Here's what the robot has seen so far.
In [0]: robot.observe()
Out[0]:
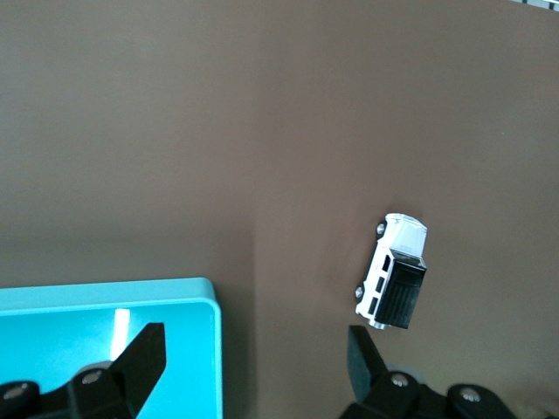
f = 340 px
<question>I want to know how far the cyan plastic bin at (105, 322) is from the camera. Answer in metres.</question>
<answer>0.361</answer>
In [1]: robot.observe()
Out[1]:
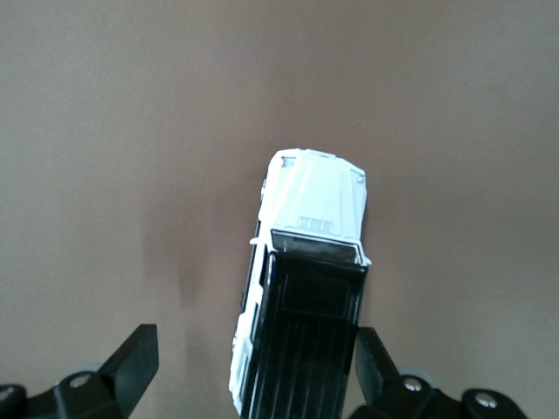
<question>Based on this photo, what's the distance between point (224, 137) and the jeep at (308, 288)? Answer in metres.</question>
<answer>0.095</answer>
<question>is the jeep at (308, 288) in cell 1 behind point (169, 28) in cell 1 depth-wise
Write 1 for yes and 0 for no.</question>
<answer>0</answer>
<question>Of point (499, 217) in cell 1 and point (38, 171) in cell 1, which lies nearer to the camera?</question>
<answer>point (38, 171) in cell 1</answer>
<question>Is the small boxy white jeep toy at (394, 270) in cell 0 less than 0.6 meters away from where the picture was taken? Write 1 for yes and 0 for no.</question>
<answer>1</answer>
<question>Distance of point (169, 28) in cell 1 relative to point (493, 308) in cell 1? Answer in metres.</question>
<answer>0.250</answer>
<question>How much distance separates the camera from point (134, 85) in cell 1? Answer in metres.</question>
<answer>0.177</answer>
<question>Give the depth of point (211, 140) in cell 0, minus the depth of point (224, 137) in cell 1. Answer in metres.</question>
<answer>0.184</answer>
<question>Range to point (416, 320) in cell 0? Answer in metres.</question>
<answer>0.425</answer>
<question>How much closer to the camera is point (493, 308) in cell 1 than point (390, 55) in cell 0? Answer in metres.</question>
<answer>0.188</answer>
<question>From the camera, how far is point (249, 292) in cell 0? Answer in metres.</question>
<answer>0.385</answer>
